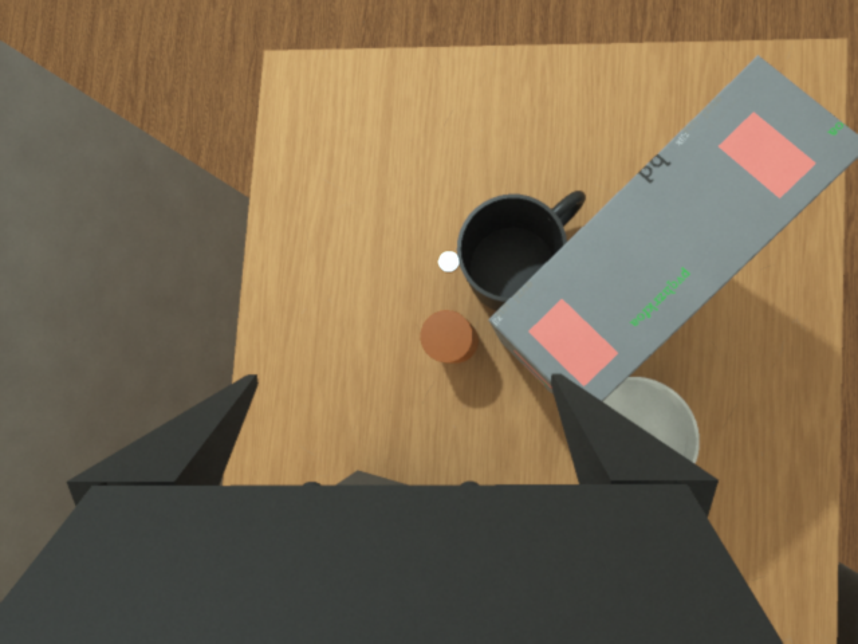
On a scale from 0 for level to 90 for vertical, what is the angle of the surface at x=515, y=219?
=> Approximately 90 degrees
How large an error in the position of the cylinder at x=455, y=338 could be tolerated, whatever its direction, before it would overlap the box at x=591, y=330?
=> Approximately 2.0 cm
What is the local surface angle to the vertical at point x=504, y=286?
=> Approximately 90 degrees
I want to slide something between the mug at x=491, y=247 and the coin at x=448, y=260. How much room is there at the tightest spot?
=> Approximately 0.8 cm
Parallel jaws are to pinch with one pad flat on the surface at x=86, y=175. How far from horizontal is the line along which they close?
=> Approximately 0 degrees
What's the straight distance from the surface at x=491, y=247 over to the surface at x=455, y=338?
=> Approximately 11.6 cm
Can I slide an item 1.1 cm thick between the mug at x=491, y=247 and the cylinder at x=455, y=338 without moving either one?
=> Yes
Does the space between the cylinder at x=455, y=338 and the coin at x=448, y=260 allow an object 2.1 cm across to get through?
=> Yes
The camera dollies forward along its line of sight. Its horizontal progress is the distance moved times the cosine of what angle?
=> Approximately 80 degrees
